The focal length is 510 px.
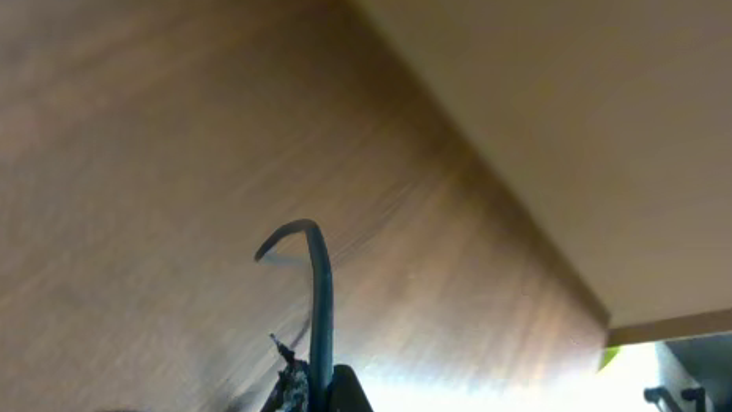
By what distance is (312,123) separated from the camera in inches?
23.56

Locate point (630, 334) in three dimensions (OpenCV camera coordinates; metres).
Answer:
(0.404, 0.197, 0.809)

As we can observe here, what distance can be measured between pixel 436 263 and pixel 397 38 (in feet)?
1.151

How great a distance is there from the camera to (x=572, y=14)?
64.9cm

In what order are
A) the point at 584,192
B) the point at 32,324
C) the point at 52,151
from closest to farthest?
the point at 32,324 < the point at 52,151 < the point at 584,192

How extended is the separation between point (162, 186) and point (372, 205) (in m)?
0.246

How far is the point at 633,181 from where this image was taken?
2.355 ft

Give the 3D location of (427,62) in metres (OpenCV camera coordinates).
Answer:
(0.089, -0.213, 0.767)

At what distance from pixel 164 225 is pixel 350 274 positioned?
0.653 ft

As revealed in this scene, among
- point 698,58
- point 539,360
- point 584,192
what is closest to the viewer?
point 698,58

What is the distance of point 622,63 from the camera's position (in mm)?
650

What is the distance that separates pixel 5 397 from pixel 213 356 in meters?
0.149

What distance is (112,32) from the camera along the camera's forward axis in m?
0.482

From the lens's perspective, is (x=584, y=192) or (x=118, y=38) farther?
(x=584, y=192)

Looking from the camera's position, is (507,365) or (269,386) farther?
(507,365)

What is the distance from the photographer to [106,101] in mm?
448

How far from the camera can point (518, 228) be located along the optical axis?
772 mm

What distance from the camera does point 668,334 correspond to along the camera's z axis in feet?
2.521

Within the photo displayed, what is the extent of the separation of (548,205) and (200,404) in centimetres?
59.1

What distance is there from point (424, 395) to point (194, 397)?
0.249 meters

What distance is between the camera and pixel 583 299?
803 mm

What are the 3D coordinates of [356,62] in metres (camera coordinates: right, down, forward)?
(-0.014, -0.195, 0.697)

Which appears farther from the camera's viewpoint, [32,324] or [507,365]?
[507,365]
